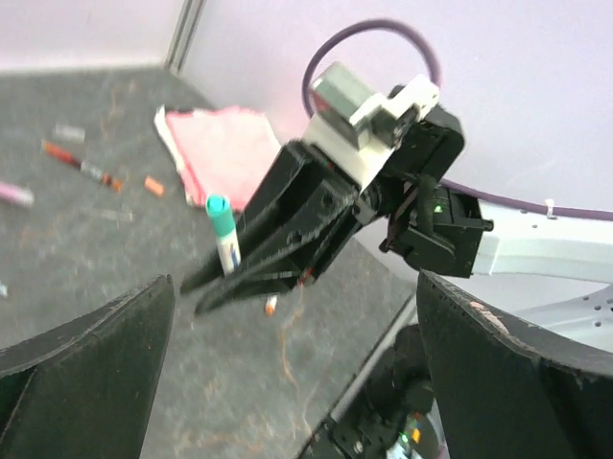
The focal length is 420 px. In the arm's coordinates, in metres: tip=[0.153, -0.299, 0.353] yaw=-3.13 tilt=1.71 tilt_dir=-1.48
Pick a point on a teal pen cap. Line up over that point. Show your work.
Teal pen cap: at (218, 206)
Where the gripper would land: below the image
Error right in the image ≈ -0.027 m
Error up in the image ≈ 0.060 m
Image right, in the arm's axes = (cos(yaw), sin(yaw)) = (cos(-3.13), sin(-3.13)) = (-1.000, -0.012)
Image up, in the arm's axes = (-sin(yaw), cos(yaw)) = (0.012, -1.000)
Move = error right × image right + error up × image up = -0.027 × (-1.000, -0.012) + 0.060 × (0.012, -1.000) = (0.028, -0.060) m
New position = tip + move = (0.153, -0.299) + (0.028, -0.060) = (0.181, -0.359) m
Distance to move = √(0.028² + (-0.060)²) = 0.066 m
Lined up to begin with (within 0.02 m)? 0.066 ≥ 0.02, so no
